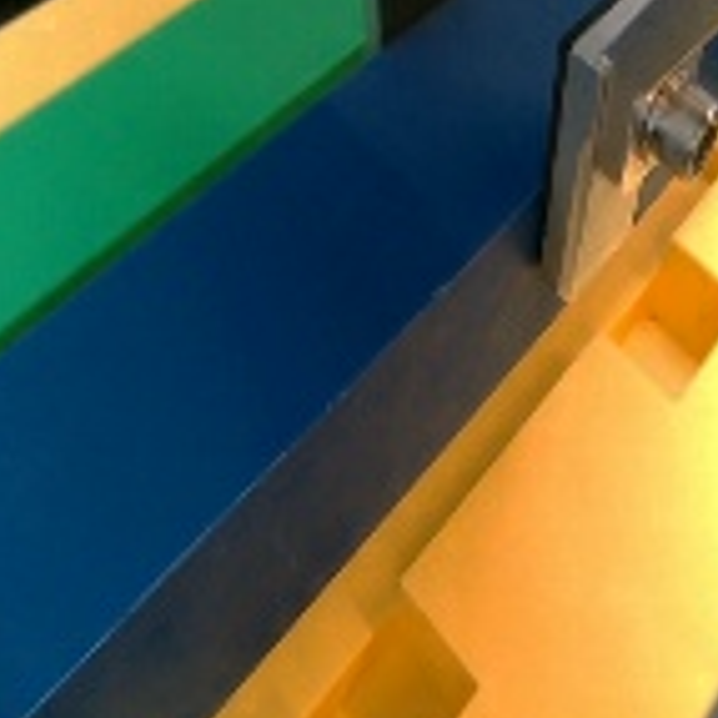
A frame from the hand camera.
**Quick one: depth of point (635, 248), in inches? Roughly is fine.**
8 in

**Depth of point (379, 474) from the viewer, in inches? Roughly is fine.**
5 in

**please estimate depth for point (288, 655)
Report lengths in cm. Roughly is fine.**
17 cm

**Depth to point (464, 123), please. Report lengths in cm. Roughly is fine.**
13 cm

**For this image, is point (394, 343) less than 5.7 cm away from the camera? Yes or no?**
no

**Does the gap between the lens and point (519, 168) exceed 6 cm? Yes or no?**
yes

